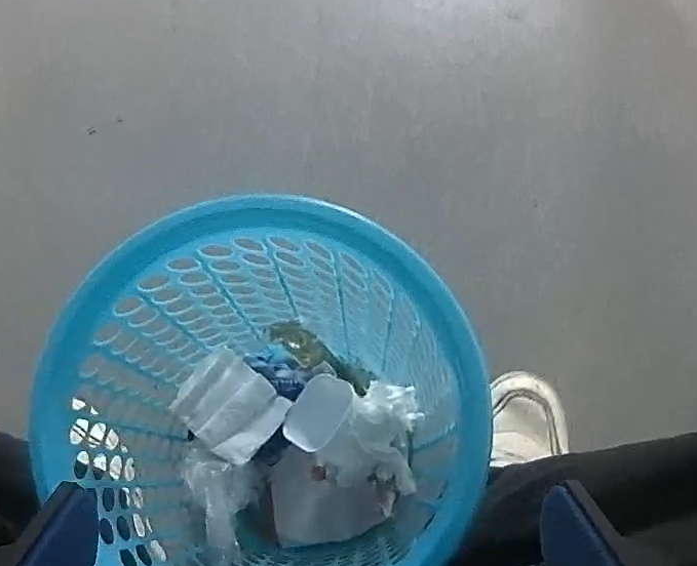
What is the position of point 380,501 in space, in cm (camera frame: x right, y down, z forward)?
(2.6, 17.1, 47.3)

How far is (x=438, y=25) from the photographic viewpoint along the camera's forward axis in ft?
2.248

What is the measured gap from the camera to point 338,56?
684 mm

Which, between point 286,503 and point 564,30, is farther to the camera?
point 564,30

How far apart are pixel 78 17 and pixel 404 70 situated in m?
0.463

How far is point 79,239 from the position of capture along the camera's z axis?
0.643m

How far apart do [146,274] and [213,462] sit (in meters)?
0.157

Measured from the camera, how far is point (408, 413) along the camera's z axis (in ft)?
1.451

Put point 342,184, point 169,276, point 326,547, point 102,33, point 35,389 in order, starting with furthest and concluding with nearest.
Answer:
point 102,33
point 342,184
point 326,547
point 169,276
point 35,389

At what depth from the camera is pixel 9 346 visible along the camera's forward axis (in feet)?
2.004

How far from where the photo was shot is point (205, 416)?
0.466m

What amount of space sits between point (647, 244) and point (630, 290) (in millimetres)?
53

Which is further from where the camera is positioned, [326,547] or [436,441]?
[326,547]

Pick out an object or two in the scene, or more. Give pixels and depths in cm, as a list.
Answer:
- crumpled white tissue (384, 418): 44.0 cm

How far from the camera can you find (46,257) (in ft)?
2.104

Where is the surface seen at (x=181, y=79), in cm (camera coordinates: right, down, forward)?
(-19.4, -24.2, 69.9)

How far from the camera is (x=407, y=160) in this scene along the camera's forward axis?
62.7 centimetres

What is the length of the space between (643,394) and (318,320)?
0.300 m
